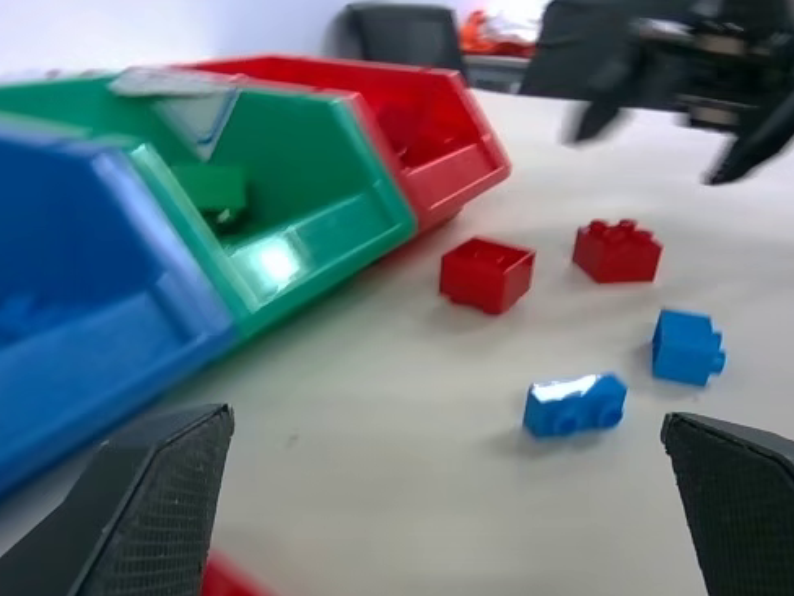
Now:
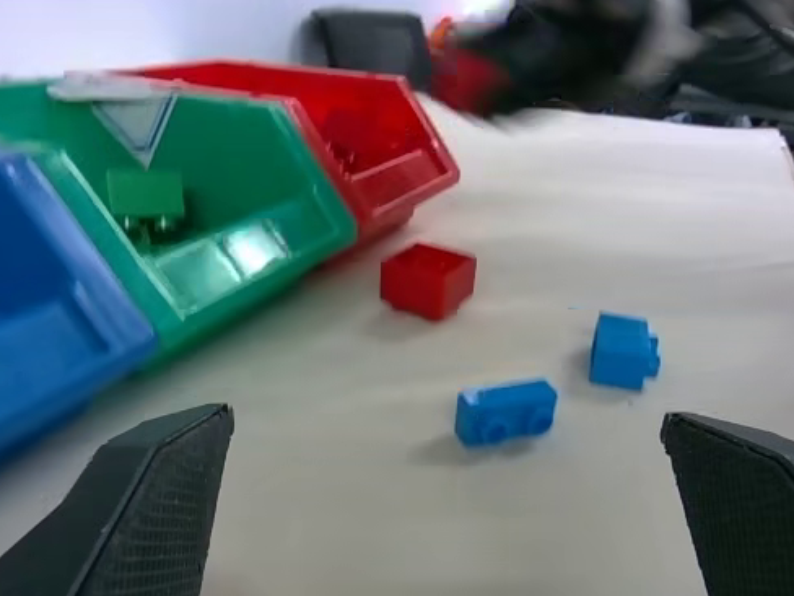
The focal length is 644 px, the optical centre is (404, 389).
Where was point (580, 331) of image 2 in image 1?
[640, 326]
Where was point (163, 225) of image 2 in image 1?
[225, 218]
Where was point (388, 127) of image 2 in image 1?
[440, 122]
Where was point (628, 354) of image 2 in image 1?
[693, 350]
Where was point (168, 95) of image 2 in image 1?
[232, 89]
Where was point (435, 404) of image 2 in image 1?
[500, 397]
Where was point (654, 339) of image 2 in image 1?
[718, 335]
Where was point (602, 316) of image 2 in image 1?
[665, 312]
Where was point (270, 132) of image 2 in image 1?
[333, 126]
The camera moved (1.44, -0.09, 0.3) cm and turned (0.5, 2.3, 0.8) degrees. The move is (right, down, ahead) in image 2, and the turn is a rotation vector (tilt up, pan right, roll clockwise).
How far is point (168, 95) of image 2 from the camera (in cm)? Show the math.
In image 1: (232, 89)
Lens distortion: small
Without the rotation = (232, 89) rotated by (-0.5, -2.3, -0.8) degrees = (201, 95)
Disparity in x = 201 - 168 = 33 px
Pixels from centre = 201 - 404 = -203 px
Depth = (focal length * move right - pixels from centre * move ahead) / disparity = (644 * 1.44 - (-203) * 0.3) / 33 = (927.36 - (-60.9)) / 33 = 988.26 / 33 = 29.9 cm
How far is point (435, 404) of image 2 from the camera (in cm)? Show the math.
In image 1: (500, 397)
Lens distortion: small
Without the rotation = (500, 397) rotated by (-0.5, -2.3, -0.8) degrees = (474, 401)
Disparity in x = 474 - 435 = 39 px
Pixels from centre = 474 - 404 = 70 px
Depth = (focal length * move right - pixels from centre * move ahead) / disparity = (644 * 1.44 - 70 * 0.3) / 39 = (927.36 - 21) / 39 = 906.36 / 39 = 23.2 cm
